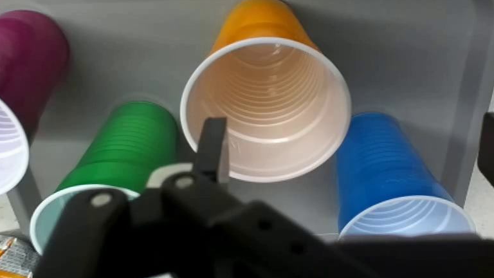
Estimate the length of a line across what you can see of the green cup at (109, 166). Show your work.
Real size ≈ 13.6 cm
Edge pixels: (31, 238), (169, 113)
Size in pixels = √((169 − 31)² + (238 − 113)²) = 186 px
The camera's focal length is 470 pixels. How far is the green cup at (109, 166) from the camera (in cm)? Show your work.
Distance from the camera = focal length × real size ÷ size in pixels = 470 × 13.6 ÷ 186 = 34.4 cm
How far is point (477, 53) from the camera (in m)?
0.371
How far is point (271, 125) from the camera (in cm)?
31.0
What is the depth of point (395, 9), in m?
0.355
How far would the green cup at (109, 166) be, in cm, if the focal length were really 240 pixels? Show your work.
Distance from the camera = focal length × real size ÷ size in pixels = 240 × 13.6 ÷ 186 = 17.5 cm
